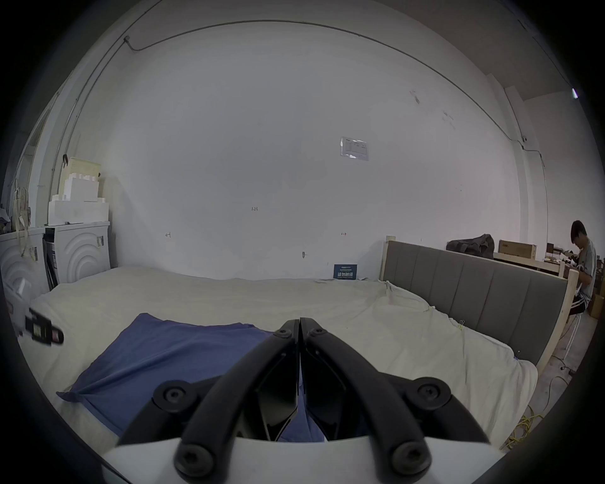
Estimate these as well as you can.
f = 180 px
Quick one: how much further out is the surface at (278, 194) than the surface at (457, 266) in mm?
The surface at (278, 194) is 552 millimeters farther back.

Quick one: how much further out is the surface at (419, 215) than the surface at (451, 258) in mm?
The surface at (419, 215) is 680 millimeters farther back.

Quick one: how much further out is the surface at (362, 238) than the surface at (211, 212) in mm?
The surface at (362, 238) is 169 millimeters farther back.

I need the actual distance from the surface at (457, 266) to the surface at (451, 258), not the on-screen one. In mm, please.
About 53 millimeters apart.

